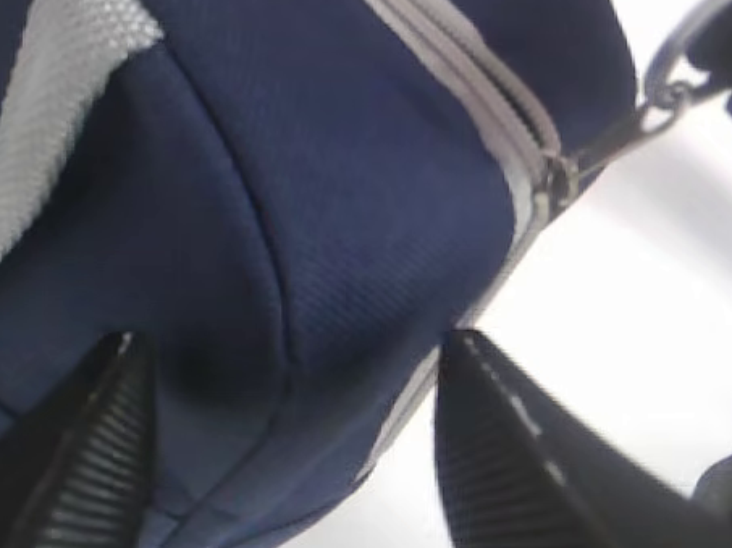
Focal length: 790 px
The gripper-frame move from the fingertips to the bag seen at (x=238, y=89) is 0.6 centimeters to the left, 4.7 centimeters up and 0.4 centimeters back.
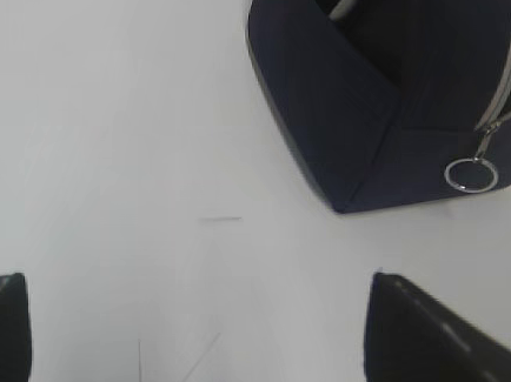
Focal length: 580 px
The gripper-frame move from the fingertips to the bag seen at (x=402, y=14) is 11.8 centimeters to the right, 3.5 centimeters up and 22.0 centimeters forward.
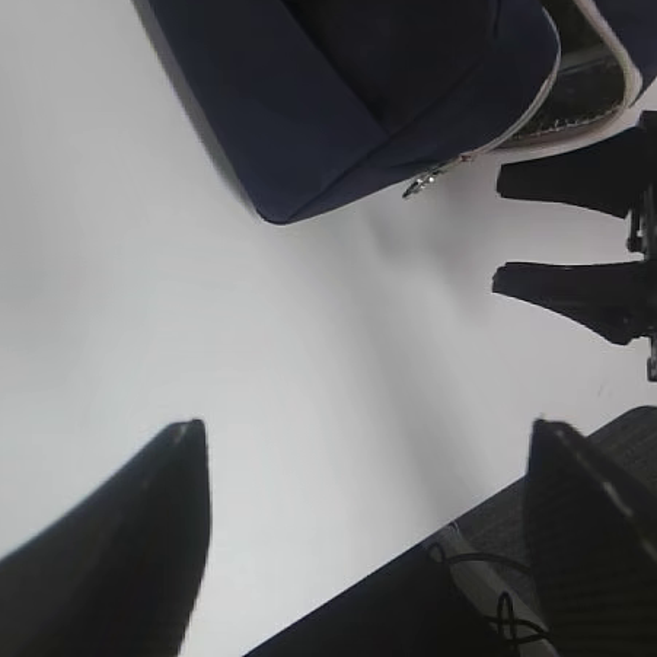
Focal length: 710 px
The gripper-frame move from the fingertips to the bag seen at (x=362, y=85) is 0.4 centimeters to the right, 4.3 centimeters up and 20.7 centimeters forward.
